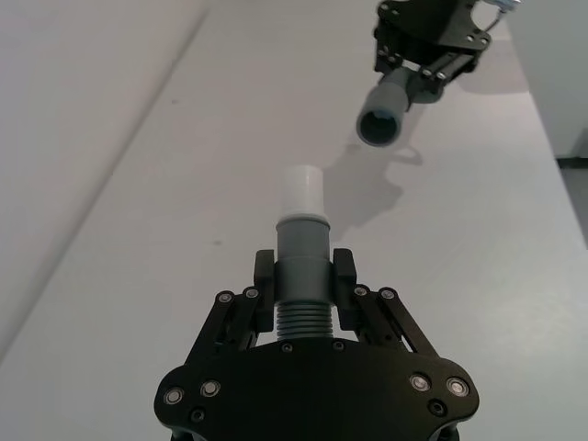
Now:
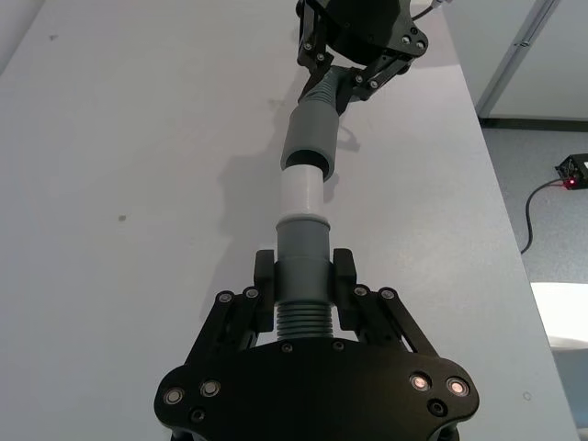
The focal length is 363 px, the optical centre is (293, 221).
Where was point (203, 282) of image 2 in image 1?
hidden
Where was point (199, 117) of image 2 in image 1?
[285, 162]
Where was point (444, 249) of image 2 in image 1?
[515, 283]
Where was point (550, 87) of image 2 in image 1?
out of view
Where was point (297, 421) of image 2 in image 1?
on the gripper
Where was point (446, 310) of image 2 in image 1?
[518, 343]
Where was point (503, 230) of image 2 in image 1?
[583, 266]
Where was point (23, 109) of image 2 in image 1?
[151, 161]
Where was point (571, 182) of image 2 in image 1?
out of view
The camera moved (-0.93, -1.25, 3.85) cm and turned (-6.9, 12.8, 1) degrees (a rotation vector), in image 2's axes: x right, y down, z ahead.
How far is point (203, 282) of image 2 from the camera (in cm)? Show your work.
Same point in image 1: hidden, so can't triangulate
Estimated depth ≈ 26.8 cm
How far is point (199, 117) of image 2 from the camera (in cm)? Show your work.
Same point in image 1: (285, 162)
Lens distortion: small
Corrected for the turn = (285, 162) rotated by (6.9, -12.8, -1) degrees = (199, 114)
Shift in y = 114 - 117 = -3 px, too small to triangulate
Estimated depth ≈ 35.3 cm
